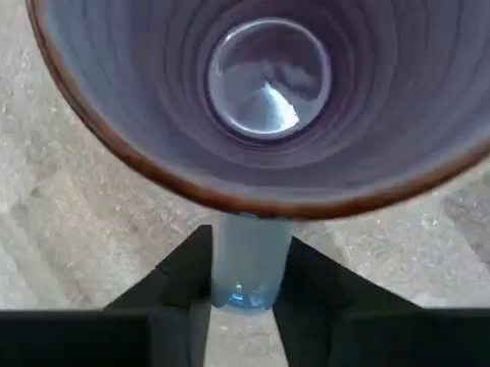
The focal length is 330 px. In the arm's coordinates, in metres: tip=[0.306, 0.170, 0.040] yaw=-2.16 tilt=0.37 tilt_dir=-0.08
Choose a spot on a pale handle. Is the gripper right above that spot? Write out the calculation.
Pale handle: pixel (249, 263)
Where the gripper would land: (242, 240)
Offset right in the picture ≈ 0.004 m
Offset up in the picture ≈ 0.001 m
Picture right, in the arm's axes = (cos(yaw), sin(yaw)) = (cos(-2.16), sin(-2.16)) = (-0.556, -0.831)
Picture up, in the arm's axes = (-sin(yaw), cos(yaw)) = (0.831, -0.556)
Move = offset right · picture right + offset up · picture up = 0.004 · (-0.556, -0.831) + 0.001 · (0.831, -0.556) = (-0.001, -0.004) m
Goal = tip + move = (0.306, 0.170) + (-0.001, -0.004) = (0.305, 0.166) m
Length of the move = √((-0.001)² + (-0.004)²) = 0.004 m
Lined up (within 0.02 m)? 0.004 < 0.02, so yes
